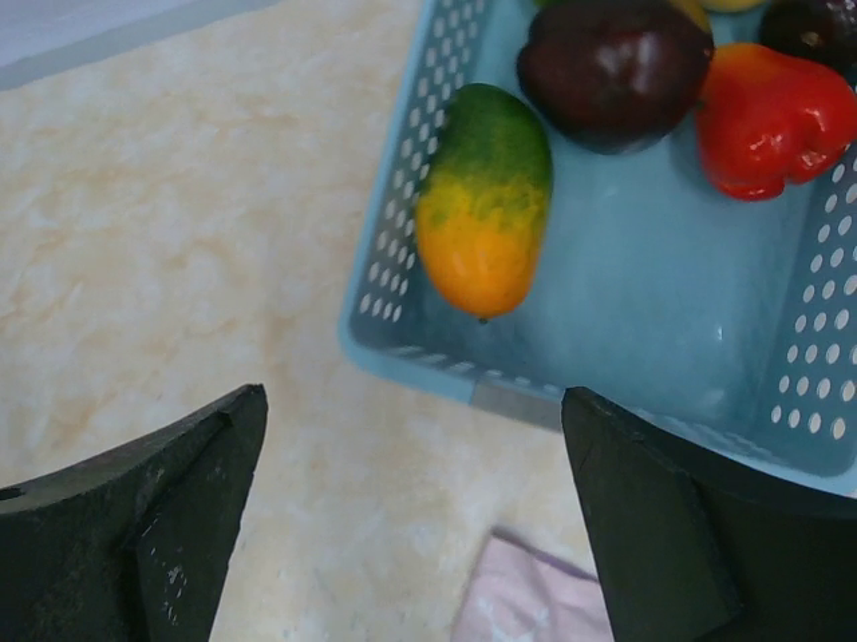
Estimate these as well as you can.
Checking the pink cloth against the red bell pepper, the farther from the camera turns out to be the pink cloth.
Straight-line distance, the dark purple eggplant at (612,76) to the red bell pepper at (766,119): 7.0 cm.
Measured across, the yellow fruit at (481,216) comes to 6.1 cm.
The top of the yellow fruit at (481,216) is 6.5 cm above the tabletop.
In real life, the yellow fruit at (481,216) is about 11.0 cm long.
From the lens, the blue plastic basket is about 27.0 cm away.
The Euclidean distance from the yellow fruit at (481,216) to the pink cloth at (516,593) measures 19.5 cm.
